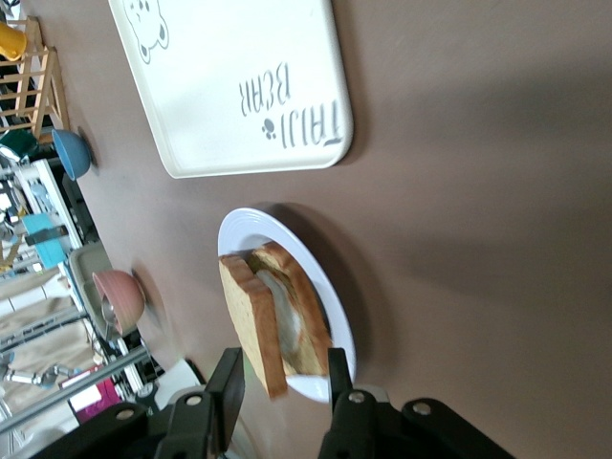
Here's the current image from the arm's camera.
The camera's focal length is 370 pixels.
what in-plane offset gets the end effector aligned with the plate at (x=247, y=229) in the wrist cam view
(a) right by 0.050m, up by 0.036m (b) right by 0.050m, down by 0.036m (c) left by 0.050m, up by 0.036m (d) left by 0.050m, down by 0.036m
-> (c) left by 0.050m, up by 0.036m
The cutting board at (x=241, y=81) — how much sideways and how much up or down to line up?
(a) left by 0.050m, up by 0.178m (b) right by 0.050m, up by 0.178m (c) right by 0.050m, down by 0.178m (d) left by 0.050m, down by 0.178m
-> (a) left by 0.050m, up by 0.178m
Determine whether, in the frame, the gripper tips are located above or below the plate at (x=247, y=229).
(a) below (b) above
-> (a) below
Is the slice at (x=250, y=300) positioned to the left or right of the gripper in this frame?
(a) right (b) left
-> (b) left
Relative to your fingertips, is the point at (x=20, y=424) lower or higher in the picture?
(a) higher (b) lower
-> (b) lower
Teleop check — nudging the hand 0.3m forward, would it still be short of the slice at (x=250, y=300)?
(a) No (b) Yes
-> (a) No
